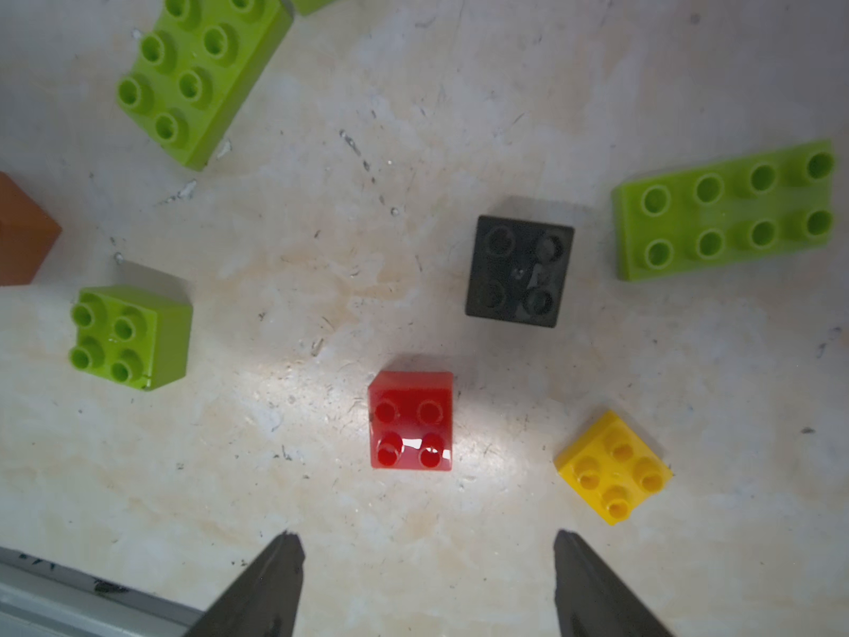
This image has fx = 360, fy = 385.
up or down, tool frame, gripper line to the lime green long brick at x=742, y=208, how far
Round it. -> up by 3 inches
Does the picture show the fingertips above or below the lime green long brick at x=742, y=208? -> below
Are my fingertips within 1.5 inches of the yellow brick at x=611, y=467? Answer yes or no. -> no
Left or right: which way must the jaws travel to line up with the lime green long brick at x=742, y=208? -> right
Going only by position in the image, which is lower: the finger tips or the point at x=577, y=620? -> the point at x=577, y=620
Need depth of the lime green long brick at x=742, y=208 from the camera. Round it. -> 5 inches
